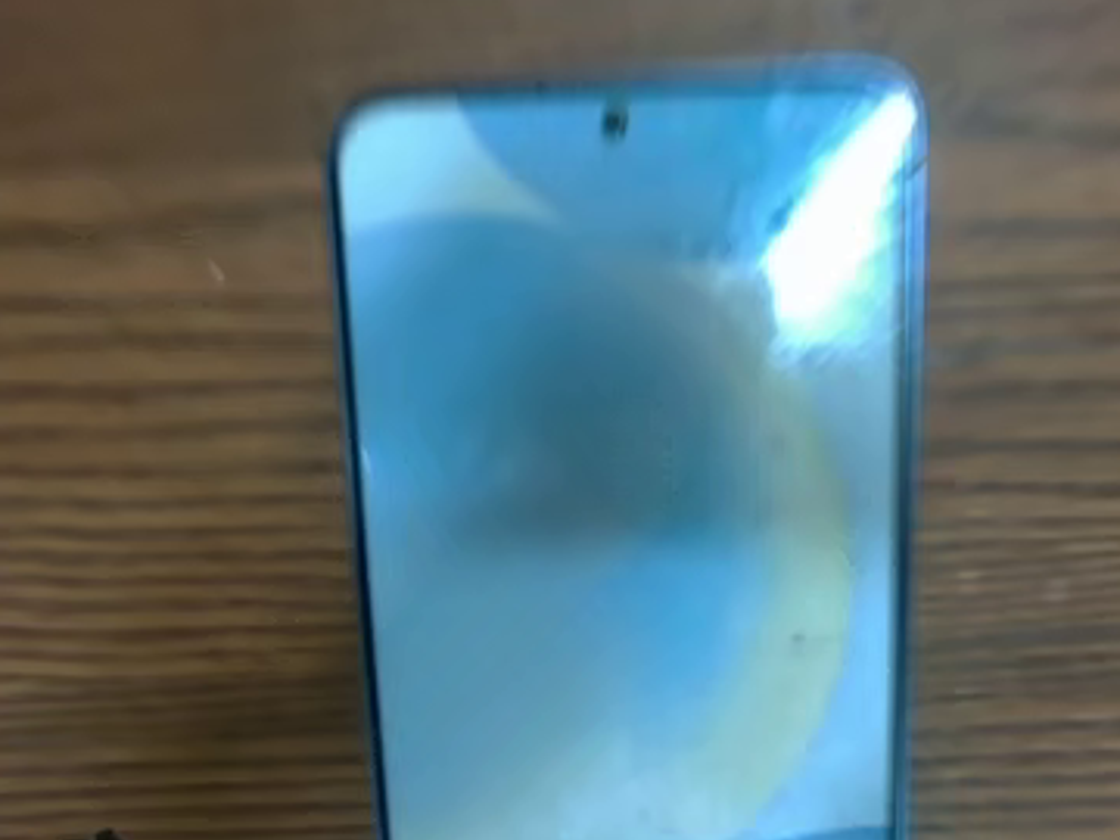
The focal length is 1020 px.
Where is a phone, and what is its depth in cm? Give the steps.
Position in the image: (633, 574)
Edge pixels: (359, 578), (913, 578)
Span in pixels = 913 - 359 = 554 px
True span ≈ 7.7 cm
Distance from the camera = focal length * true span / span in pixels = 1020 * 7.7 / 554 = 14.2 cm
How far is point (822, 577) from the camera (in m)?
0.14
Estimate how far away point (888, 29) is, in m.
0.13
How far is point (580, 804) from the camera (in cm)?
14.5
